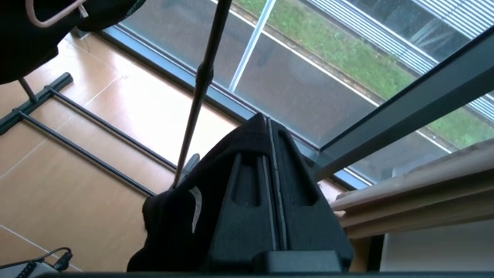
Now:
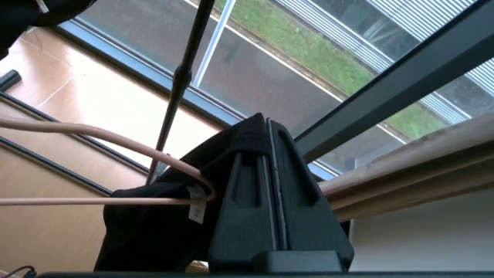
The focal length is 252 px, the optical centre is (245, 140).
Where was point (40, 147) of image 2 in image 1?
[84, 142]
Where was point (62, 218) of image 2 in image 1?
[97, 210]
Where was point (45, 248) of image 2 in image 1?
[81, 236]
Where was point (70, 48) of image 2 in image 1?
[115, 52]
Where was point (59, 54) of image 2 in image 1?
[105, 58]
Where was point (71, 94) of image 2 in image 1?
[114, 94]
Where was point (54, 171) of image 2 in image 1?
[94, 165]
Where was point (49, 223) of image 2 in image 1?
[86, 213]
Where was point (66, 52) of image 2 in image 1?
[111, 56]
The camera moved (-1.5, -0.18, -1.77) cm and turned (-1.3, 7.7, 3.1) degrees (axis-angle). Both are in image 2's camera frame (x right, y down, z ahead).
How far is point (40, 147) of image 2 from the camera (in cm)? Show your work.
Same point in image 1: (84, 142)
Lens distortion: small
Corrected for the turn = (84, 142) rotated by (1.3, -7.7, -3.1) degrees = (32, 147)
Disparity in x = 32 - 40 = -8 px, too small to triangulate
Depth ≈ 95.3 cm
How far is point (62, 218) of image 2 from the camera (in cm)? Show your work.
Same point in image 1: (97, 210)
Lens distortion: small
Corrected for the turn = (97, 210) rotated by (1.3, -7.7, -3.1) degrees = (53, 220)
Disparity in x = 53 - 62 = -9 px, too small to triangulate
Depth ≈ 89.8 cm
